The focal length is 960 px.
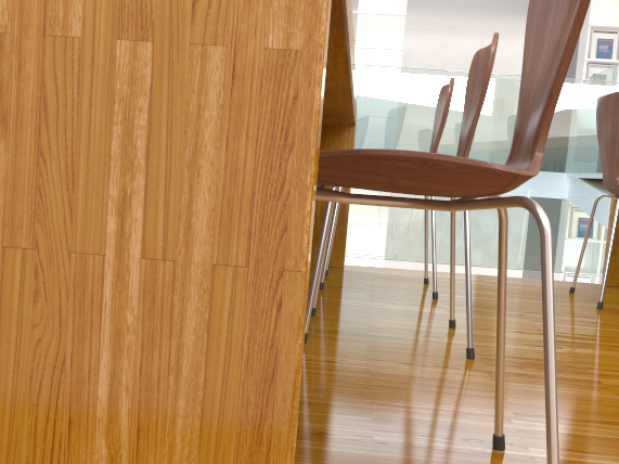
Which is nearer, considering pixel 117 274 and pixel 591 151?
pixel 117 274

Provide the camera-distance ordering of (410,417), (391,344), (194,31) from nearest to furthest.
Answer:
1. (194,31)
2. (410,417)
3. (391,344)

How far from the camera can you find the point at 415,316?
8.68 ft

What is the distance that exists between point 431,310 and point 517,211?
127 cm

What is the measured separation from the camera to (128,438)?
647 mm

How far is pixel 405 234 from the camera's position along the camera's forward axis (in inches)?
154

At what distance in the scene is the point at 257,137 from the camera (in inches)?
24.8

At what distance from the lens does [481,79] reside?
2.25m

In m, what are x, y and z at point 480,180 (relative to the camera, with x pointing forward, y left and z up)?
(1.00, -0.17, 0.05)

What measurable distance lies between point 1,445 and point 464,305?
2.40 m

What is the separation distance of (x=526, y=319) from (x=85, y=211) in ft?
7.43

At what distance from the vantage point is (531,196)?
3915mm

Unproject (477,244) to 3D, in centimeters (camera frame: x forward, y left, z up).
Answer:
(392, -67, -5)

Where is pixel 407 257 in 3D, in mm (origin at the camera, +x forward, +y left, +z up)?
(3917, -392, -104)

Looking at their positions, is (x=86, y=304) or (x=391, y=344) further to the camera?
(x=391, y=344)

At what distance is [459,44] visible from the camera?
13.7m

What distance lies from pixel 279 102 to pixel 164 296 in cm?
15

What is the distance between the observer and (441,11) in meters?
11.7

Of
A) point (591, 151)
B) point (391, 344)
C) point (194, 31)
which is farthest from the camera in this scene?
point (591, 151)

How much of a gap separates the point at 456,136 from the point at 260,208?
333 centimetres

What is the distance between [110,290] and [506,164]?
0.71 meters

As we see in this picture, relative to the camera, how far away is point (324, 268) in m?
3.06

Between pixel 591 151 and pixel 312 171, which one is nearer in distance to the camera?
pixel 312 171
